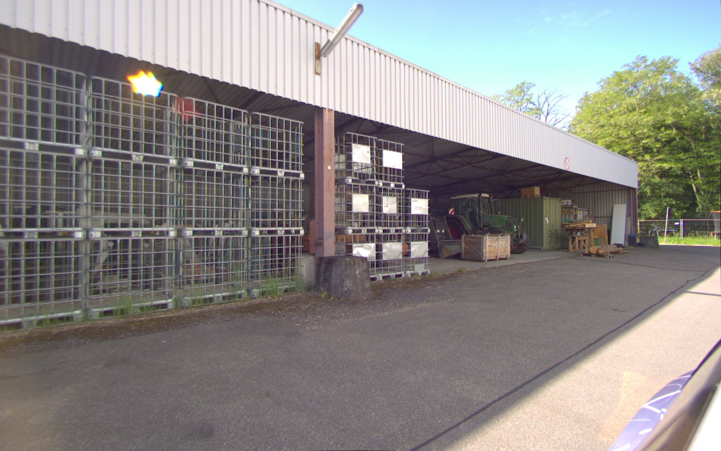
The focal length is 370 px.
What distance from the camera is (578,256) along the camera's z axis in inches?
648

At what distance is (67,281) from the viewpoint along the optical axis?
6291 millimetres

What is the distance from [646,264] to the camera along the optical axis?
13337 millimetres

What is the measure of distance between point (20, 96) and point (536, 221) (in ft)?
69.0

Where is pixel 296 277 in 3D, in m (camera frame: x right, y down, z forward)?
(-1.22, 1.13, 7.72)

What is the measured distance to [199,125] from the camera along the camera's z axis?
21.0 ft

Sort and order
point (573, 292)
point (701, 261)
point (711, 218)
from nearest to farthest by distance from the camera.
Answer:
point (573, 292), point (701, 261), point (711, 218)

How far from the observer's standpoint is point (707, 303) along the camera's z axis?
6.87 metres

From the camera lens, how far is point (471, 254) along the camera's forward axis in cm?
1436

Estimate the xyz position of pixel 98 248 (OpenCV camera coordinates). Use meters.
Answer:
(-4.57, 0.46, 6.64)

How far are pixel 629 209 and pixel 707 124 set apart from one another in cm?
2725

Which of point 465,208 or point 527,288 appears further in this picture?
point 465,208

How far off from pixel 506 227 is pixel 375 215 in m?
10.4

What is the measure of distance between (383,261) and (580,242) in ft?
45.0

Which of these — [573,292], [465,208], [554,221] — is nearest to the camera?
[573,292]

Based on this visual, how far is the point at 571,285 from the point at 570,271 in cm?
281

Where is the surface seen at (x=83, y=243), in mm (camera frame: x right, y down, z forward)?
(-4130, 326, 5656)

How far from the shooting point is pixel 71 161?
19.7 feet

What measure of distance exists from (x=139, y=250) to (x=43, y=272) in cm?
138

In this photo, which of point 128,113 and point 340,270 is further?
point 340,270

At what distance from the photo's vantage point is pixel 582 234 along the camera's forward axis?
19386 millimetres

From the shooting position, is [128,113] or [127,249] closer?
[128,113]

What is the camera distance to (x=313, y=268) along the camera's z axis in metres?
8.52
